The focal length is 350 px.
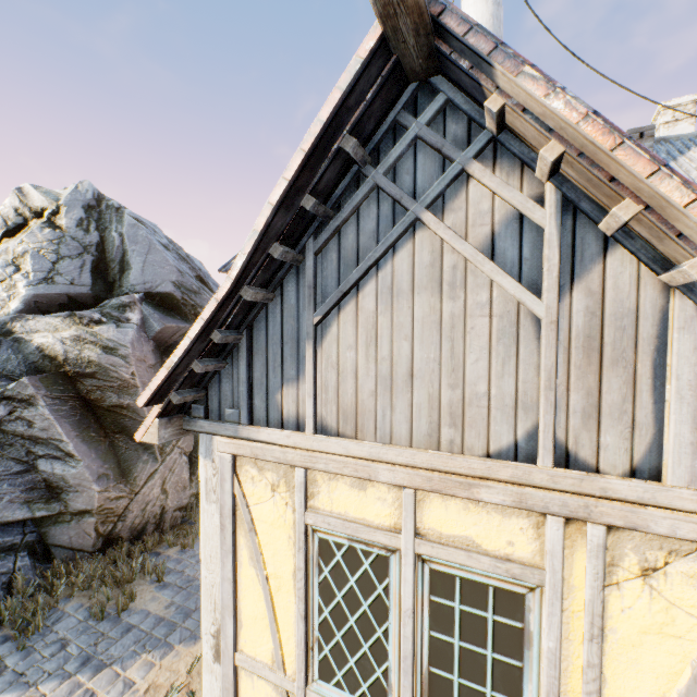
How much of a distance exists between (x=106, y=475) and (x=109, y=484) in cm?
16

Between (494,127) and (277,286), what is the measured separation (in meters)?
1.80

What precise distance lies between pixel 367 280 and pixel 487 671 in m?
2.67

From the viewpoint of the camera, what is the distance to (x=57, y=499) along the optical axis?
573 centimetres

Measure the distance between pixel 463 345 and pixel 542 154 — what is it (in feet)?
3.63

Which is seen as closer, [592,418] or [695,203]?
[695,203]

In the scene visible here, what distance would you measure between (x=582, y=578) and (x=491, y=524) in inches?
20.7

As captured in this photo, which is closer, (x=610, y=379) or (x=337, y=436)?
(x=610, y=379)

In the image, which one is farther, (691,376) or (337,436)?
(337,436)

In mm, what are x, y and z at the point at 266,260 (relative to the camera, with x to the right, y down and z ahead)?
(-601, -641, 2547)

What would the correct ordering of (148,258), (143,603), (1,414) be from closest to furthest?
(143,603)
(1,414)
(148,258)

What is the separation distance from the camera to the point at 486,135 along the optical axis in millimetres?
2105

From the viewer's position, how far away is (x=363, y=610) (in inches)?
102

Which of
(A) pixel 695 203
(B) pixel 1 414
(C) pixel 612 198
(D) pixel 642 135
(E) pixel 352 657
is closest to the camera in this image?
(A) pixel 695 203

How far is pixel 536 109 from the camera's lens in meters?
1.72

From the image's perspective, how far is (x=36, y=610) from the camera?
480 centimetres

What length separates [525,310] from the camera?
6.85 feet

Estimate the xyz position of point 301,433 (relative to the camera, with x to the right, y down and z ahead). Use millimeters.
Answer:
(-370, 668, 2723)

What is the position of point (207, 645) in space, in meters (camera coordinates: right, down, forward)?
(-1.32, 2.78, 3.26)

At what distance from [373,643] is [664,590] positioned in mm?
1873

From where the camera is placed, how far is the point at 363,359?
2.53m

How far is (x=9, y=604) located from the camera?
472 cm

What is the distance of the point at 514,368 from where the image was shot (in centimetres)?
212
